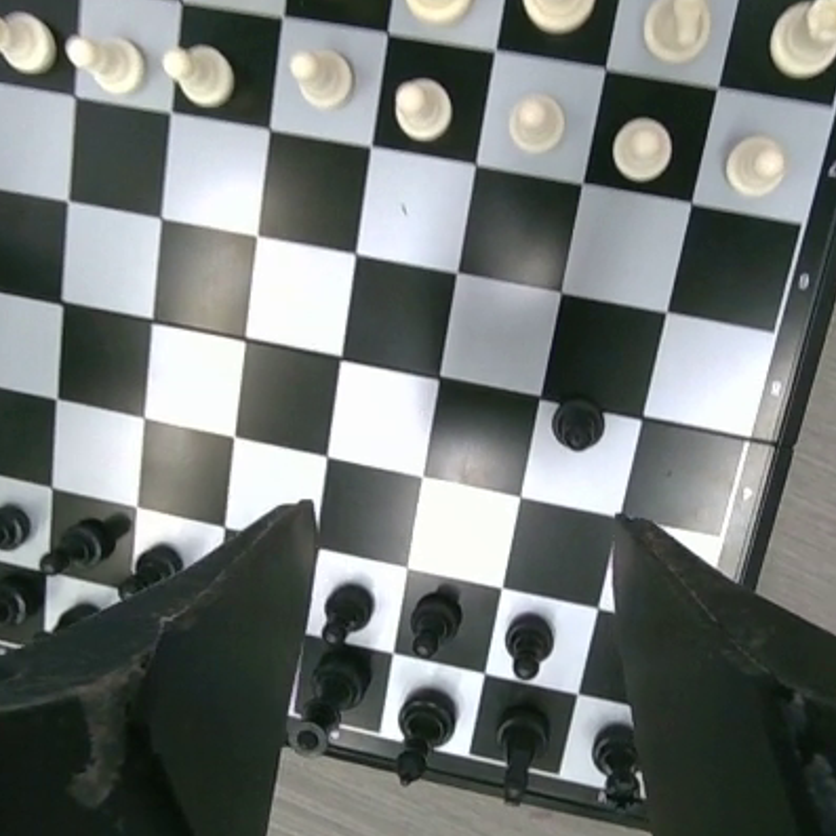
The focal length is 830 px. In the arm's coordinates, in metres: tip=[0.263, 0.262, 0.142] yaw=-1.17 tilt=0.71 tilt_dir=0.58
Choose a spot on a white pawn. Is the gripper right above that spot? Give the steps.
White pawn: pixel (20, 36)
Where the gripper would land: (518, 433)
Error right in the image ≈ -0.148 m
Error up in the image ≈ 0.116 m
Image right, in the arm's axes = (cos(yaw), sin(yaw)) = (cos(-1.17), sin(-1.17)) = (0.390, -0.921)
Image up, in the arm's axes = (-sin(yaw), cos(yaw)) = (0.921, 0.390)
Move = error right · image right + error up · image up = -0.148 · (0.390, -0.921) + 0.116 · (0.921, 0.390) = (0.049, 0.182) m
New position = tip + move = (0.263, 0.262) + (0.049, 0.182) = (0.312, 0.444) m
Distance to move = √(0.049² + 0.182²) = 0.188 m
Lined up (within 0.02 m)? 0.188 ≥ 0.02, so no
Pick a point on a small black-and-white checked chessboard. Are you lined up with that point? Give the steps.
Small black-and-white checked chessboard: pixel (234, 310)
Where the gripper would land: (518, 433)
Error right in the image ≈ -0.089 m
Error up in the image ≈ 0.037 m
Image right, in the arm's axes = (cos(yaw), sin(yaw)) = (cos(-1.17), sin(-1.17)) = (0.390, -0.921)
Image up, in the arm's axes = (-sin(yaw), cos(yaw)) = (0.921, 0.390)
Move = error right · image right + error up · image up = -0.089 · (0.390, -0.921) + 0.037 · (0.921, 0.390) = (-0.001, 0.096) m
New position = tip + move = (0.263, 0.262) + (-0.001, 0.096) = (0.262, 0.358) m
Distance to move = √((-0.001)² + 0.096²) = 0.096 m
Lined up (within 0.02 m)? 0.096 ≥ 0.02, so no
